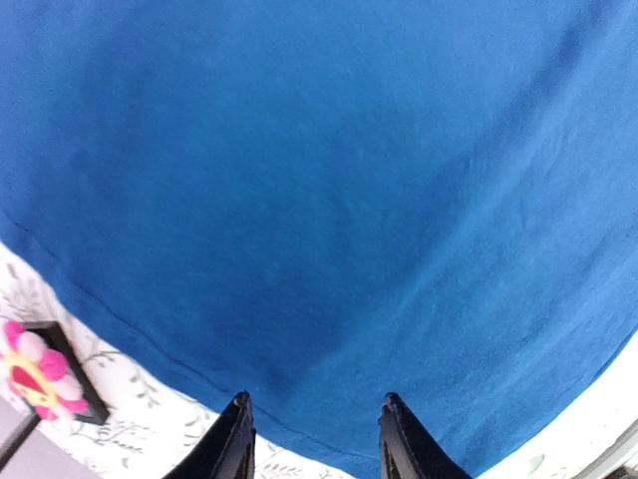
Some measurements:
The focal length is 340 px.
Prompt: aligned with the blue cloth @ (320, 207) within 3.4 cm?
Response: No.

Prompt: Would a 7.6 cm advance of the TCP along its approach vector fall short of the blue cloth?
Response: No.

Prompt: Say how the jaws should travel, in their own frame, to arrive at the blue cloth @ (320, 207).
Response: 0.1 cm right, 4.8 cm up and 4.2 cm forward.

